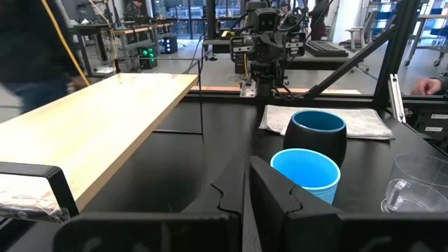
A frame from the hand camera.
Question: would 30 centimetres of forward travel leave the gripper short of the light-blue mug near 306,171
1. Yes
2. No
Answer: 2

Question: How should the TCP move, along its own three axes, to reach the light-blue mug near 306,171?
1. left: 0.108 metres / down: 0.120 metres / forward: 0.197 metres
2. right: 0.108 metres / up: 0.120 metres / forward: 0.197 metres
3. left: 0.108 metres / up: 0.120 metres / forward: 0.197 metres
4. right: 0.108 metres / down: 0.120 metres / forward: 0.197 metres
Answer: 4

